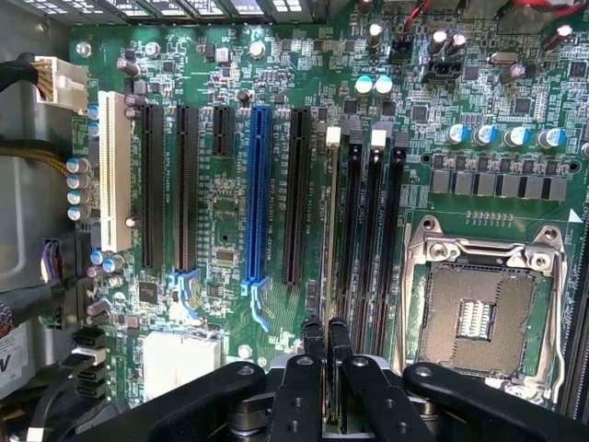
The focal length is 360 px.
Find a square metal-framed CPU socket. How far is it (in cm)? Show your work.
Pixel: (479, 313)
Endpoints: (401, 300), (560, 314)
Span in the image = √((560 - 401)² + (314 - 300)²) = 160 px
True span ≈ 7.5 cm
Depth = focal length × true span / span in the image = 360 × 7.5 / 160 = 16.9 cm
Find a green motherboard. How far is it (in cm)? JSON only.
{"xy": [221, 239], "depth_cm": 20.3}
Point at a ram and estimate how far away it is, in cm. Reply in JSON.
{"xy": [329, 230], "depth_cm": 18.9}
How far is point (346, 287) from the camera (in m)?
0.19
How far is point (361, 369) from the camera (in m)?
0.10
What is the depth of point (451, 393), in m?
0.09
